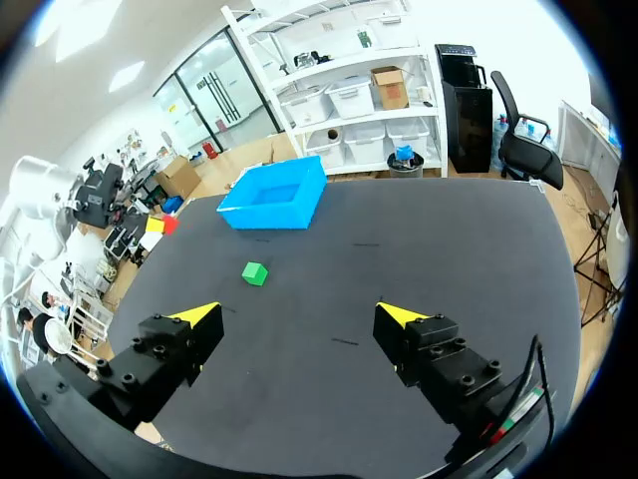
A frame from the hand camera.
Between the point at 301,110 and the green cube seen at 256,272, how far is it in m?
Around 1.33 meters

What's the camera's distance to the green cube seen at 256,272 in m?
Around 0.35 meters

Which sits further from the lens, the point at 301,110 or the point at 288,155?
The point at 288,155

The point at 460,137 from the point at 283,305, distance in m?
Around 1.59 meters

